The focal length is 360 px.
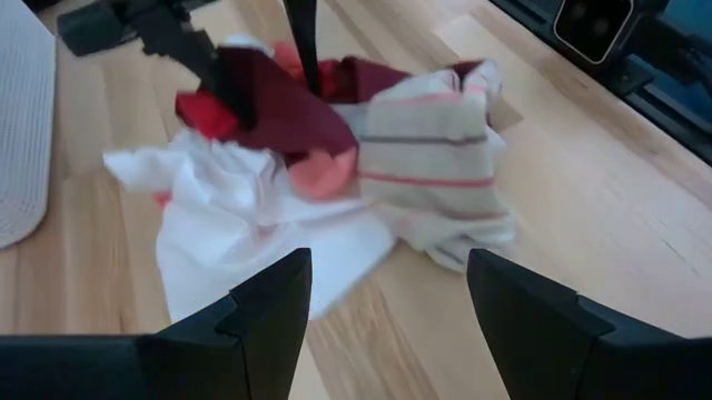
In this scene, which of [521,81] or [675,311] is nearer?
[675,311]

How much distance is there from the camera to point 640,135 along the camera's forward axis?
0.206 metres

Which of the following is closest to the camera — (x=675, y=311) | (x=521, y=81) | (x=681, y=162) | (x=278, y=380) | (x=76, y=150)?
(x=278, y=380)

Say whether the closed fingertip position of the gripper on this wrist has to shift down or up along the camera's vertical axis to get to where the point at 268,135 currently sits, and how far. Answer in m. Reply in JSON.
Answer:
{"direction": "up", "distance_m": 0.063}

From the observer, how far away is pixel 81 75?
0.342 metres

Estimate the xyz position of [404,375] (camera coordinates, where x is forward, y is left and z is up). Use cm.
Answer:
(17.1, -2.1, -8.2)

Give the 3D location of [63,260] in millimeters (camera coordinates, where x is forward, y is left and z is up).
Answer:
(241, 200, -39)

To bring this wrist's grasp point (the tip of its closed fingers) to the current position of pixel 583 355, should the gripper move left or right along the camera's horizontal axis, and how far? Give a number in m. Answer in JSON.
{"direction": "right", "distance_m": 0.027}

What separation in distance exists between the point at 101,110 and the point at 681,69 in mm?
415

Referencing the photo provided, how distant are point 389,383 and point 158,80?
310 mm

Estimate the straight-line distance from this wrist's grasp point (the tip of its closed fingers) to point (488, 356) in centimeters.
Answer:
9.4

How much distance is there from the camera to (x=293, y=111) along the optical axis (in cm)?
22.5

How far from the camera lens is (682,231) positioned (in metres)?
0.178

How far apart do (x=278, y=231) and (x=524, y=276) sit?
161 mm

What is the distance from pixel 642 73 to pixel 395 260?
191 millimetres

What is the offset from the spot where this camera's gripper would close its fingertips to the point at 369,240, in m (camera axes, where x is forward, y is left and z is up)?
(0.096, 0.004, -0.002)

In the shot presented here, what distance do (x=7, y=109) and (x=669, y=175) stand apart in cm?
44.0

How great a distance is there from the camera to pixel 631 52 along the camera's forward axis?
21.1 cm

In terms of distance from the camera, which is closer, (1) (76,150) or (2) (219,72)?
(2) (219,72)

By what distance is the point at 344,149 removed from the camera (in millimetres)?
213

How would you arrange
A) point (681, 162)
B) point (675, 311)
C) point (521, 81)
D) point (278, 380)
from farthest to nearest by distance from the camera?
point (521, 81), point (681, 162), point (675, 311), point (278, 380)

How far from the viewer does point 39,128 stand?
28.5 cm

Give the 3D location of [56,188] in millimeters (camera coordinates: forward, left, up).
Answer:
(275, 234, 12)

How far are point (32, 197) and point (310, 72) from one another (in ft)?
0.718

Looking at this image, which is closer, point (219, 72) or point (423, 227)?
point (423, 227)

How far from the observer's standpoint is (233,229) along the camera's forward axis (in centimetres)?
21.1

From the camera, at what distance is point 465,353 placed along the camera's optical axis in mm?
170
